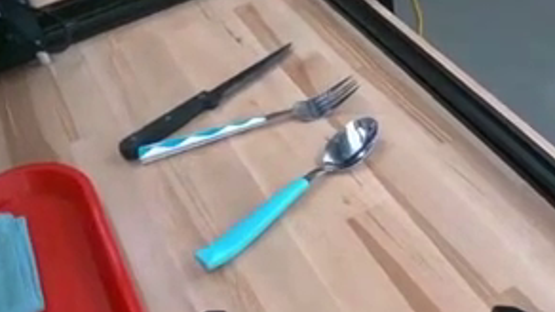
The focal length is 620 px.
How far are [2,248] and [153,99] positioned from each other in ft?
0.681

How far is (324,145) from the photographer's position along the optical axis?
0.548 metres

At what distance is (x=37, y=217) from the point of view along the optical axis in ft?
1.740

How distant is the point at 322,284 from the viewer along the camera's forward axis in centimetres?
44.1

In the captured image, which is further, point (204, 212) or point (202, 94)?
point (202, 94)

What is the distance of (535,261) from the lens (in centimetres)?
42.6

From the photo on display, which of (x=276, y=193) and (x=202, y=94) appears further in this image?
(x=202, y=94)

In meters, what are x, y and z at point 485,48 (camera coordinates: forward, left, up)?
(2.048, -0.682, 0.347)

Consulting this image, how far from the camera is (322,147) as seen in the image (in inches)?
21.57

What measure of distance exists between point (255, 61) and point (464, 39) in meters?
1.614

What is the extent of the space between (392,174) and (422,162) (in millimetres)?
28

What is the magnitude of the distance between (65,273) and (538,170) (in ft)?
1.240

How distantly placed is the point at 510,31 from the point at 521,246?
1827 mm

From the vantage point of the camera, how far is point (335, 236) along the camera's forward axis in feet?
1.546

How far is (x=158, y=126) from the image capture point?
589 mm

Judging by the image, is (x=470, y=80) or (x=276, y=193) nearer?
(x=276, y=193)

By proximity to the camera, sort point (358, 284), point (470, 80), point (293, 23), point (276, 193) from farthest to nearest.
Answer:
point (293, 23) > point (470, 80) > point (276, 193) > point (358, 284)

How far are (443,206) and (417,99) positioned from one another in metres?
0.131

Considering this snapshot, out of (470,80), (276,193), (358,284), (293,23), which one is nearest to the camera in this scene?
(358,284)

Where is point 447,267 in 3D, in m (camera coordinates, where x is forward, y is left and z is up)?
(0.435, -0.123, -0.080)

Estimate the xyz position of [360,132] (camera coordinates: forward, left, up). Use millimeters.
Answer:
(533, -71, 19)

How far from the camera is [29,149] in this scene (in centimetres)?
60.6

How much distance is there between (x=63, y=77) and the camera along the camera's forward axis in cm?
68.6
